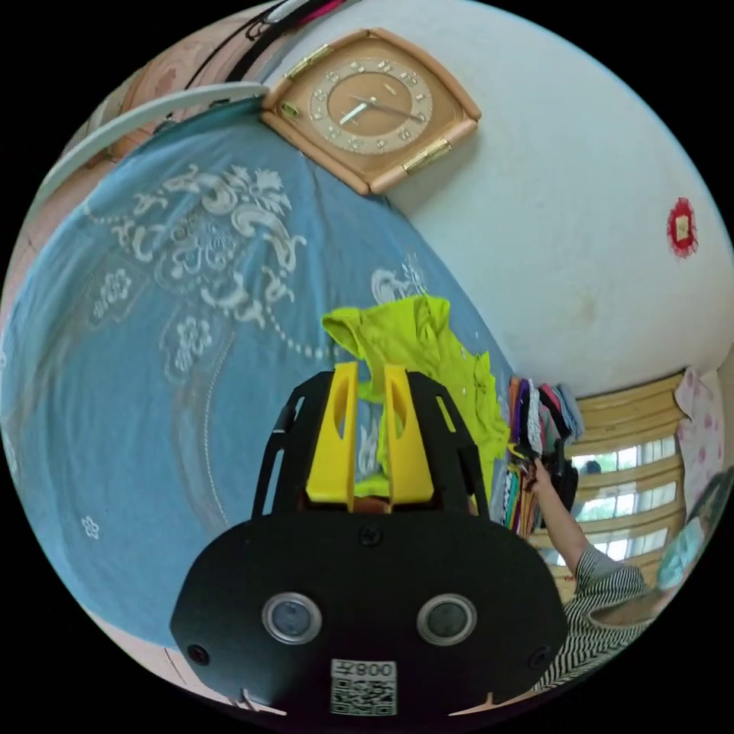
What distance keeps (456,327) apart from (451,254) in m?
0.294

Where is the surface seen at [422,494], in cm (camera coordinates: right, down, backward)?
(1.7, 3.9, -6.2)

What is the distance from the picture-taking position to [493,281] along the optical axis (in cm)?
75.8

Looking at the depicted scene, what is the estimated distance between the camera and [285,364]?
0.267 meters

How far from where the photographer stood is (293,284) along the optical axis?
294mm

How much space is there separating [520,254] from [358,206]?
0.610 metres

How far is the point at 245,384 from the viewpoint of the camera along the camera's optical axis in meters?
0.227

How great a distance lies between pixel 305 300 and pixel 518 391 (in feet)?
4.175

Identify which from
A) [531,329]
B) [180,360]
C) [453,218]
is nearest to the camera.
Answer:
[180,360]

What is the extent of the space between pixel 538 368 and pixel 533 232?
1.044 meters

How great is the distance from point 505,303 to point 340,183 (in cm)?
82.6

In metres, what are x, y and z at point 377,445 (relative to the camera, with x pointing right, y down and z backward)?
(0.010, 0.122, -0.353)

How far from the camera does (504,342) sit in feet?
3.576

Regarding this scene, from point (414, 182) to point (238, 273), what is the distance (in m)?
0.603

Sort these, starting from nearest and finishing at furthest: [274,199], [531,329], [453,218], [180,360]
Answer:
[180,360], [274,199], [453,218], [531,329]

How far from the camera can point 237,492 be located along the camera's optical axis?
0.191 metres

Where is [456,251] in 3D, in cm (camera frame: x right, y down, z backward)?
(31.5, -45.2, -68.7)

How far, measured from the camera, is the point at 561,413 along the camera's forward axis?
49.03 inches

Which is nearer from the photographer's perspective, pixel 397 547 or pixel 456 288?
pixel 397 547

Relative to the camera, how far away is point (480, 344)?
2.757ft

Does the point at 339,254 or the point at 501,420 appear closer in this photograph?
the point at 339,254

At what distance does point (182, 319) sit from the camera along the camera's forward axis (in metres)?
0.181

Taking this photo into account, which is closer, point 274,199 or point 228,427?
point 228,427
